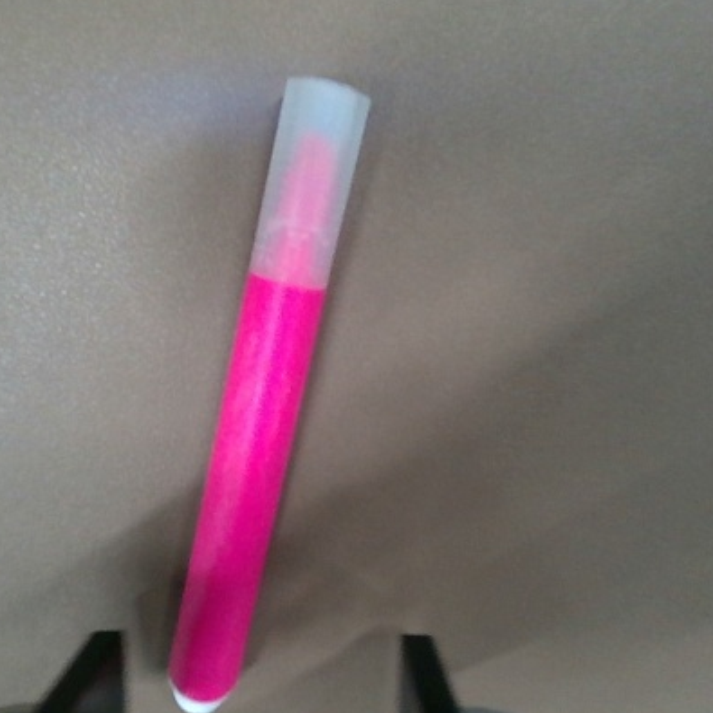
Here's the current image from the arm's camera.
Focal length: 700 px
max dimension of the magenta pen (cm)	13.4
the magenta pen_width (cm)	1.6
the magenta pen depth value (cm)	14.0
